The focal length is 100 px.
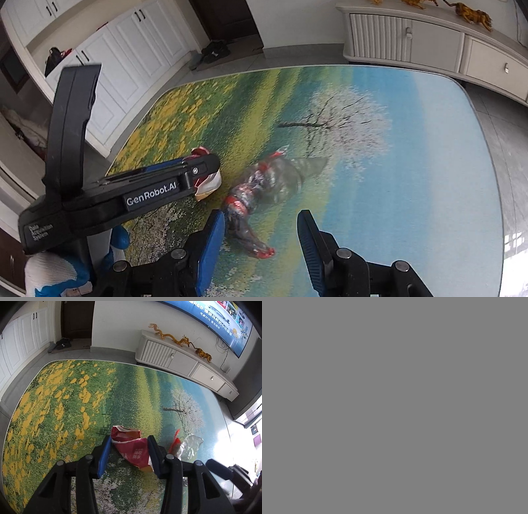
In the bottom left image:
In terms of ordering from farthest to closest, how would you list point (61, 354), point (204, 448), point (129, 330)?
point (61, 354) > point (129, 330) > point (204, 448)

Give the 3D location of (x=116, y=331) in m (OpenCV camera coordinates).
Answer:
(-0.156, -0.917, 0.883)

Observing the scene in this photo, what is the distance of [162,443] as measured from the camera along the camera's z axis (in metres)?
0.146

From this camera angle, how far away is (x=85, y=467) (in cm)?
6.1

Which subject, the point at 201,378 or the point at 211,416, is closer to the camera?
the point at 211,416

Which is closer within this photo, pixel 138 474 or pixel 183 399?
pixel 138 474

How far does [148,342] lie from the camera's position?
72.9 cm

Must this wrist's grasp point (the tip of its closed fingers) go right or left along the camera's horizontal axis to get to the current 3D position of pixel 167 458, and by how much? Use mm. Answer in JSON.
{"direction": "right", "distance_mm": 31}

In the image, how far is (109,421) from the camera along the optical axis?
0.492ft

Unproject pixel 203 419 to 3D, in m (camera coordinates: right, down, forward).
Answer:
(0.174, 0.019, 0.193)

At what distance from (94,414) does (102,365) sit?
0.445ft

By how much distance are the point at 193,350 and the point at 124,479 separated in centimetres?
136.0

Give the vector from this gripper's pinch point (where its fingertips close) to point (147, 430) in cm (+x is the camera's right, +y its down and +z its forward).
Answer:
(2.9, -0.5, 2.3)

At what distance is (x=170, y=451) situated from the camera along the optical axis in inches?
5.35

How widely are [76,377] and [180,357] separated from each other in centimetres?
97.9

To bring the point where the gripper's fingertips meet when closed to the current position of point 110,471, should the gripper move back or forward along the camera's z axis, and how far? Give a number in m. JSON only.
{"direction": "back", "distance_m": 0.019}

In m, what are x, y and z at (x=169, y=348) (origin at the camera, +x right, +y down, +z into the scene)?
(0.366, -0.582, 0.739)

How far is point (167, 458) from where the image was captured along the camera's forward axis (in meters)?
0.072

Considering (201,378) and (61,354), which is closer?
(201,378)

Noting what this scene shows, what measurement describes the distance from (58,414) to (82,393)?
0.058 m

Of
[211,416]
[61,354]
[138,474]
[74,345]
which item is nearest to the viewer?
[138,474]

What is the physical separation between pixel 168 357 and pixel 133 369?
815 millimetres

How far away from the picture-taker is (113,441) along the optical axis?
0.410 feet

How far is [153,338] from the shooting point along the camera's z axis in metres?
0.690

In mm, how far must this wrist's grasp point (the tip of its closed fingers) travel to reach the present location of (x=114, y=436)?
21

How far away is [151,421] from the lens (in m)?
0.163

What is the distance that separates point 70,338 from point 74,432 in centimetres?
221.3
